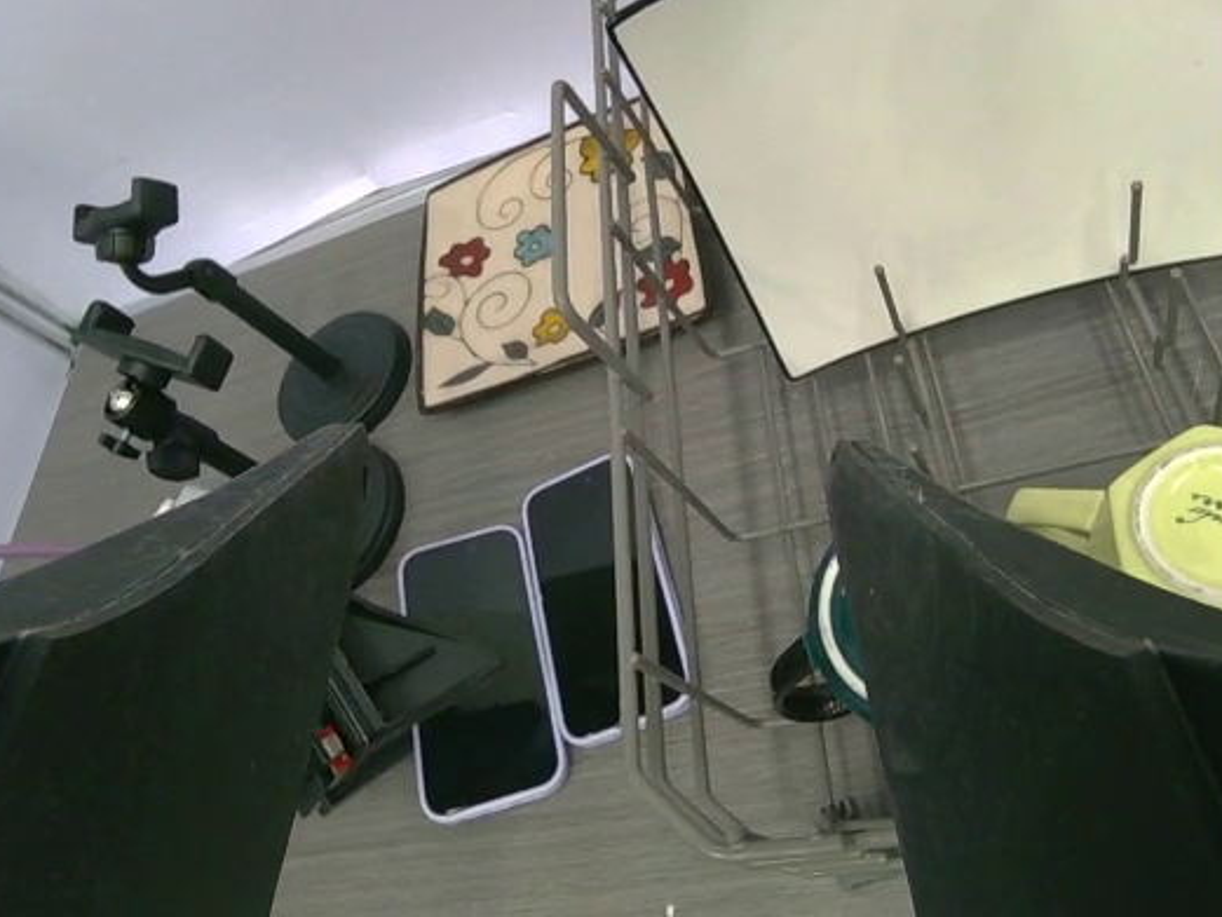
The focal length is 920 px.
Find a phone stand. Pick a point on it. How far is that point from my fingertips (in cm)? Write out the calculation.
Where the fingertips would meet: at (593, 464), depth ~ 14.9 cm
Phone stand: at (350, 367), depth ~ 66.3 cm
Forward = object depth - fingertip depth = 66.3 - 14.9 = 51.4 cm
Right of the fingertips ~ -18.5 cm
Down from the fingertips ~ -0.8 cm
Total distance = sqrt(forward**2 + right**2 + down**2) = sqrt(51.4**2 + (-18.5)**2 + (-0.8)**2) = 54.6 cm
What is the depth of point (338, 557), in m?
0.137
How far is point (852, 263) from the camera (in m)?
0.418
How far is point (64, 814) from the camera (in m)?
0.070
